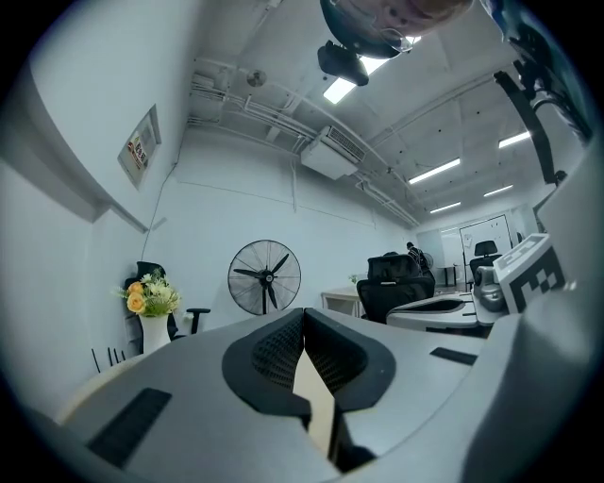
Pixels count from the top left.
Identify whichever of the point at (204, 253) and the point at (250, 142) lies farther from the camera.
point at (250, 142)

The point at (281, 232) or the point at (218, 191): which one is nearer the camera?
point at (218, 191)

From where the camera stands, is the point at (178, 223) or the point at (241, 227) closer?
point at (178, 223)

If I'm looking through this camera, how far away is the point at (427, 284) in feet? Leave out the unit.
2.3

